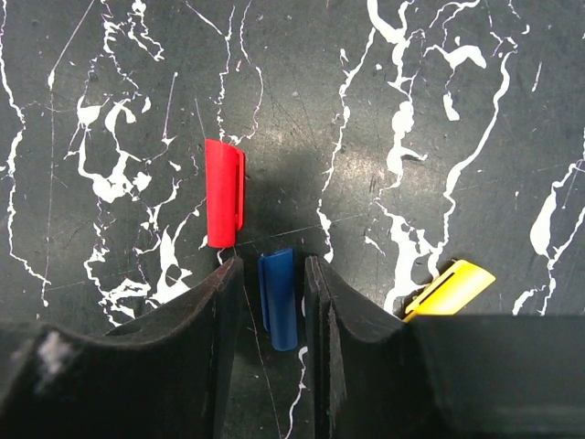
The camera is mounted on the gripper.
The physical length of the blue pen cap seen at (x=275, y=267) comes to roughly 4.3 cm.
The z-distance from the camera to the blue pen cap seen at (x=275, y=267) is 14.4 cm.
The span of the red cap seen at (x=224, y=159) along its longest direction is 4.0 cm.
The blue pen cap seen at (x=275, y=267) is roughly 1.4 cm across.
